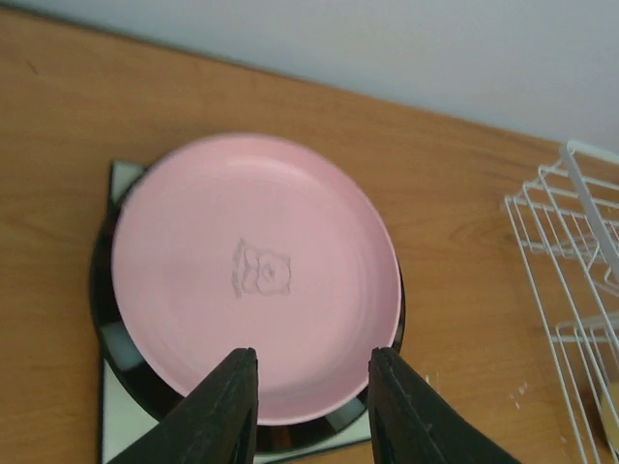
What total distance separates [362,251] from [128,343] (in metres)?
0.181

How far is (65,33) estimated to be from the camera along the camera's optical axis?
34.2cm

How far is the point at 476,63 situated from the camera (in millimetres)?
479

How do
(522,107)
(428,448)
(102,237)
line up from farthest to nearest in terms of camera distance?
(522,107) > (102,237) > (428,448)

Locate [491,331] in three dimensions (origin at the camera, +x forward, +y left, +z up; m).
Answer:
(0.391, -0.193, -0.102)

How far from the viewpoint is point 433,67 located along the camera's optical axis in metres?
0.477

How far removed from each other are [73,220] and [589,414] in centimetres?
52.1

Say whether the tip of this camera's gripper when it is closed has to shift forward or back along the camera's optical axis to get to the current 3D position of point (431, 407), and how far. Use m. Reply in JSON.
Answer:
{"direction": "back", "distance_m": 0.033}

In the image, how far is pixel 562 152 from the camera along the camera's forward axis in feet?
1.278

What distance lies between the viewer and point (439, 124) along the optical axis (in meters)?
0.526

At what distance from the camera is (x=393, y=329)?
270 mm

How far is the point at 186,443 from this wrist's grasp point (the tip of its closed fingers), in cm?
4.6

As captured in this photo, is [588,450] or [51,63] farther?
[588,450]

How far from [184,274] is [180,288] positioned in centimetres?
1.0

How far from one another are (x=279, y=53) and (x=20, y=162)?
0.930 feet

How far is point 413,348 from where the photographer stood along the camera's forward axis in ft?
1.123

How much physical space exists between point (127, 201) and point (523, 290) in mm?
430

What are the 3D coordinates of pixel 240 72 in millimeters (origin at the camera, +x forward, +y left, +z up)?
(411, 72, 176)

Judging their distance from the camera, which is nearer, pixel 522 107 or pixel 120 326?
pixel 120 326

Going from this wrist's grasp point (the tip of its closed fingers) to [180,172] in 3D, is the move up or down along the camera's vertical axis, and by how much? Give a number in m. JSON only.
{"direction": "up", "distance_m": 0.077}

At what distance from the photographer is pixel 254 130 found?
1.254ft

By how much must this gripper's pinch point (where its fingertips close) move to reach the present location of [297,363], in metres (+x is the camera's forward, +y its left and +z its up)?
(0.163, 0.007, -0.055)

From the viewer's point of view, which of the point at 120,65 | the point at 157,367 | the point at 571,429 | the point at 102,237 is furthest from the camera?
the point at 571,429

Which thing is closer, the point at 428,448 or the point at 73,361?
the point at 428,448

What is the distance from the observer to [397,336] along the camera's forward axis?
28.0cm

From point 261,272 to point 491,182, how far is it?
384 mm

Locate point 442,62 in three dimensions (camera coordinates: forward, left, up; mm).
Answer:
(473, -171, 215)
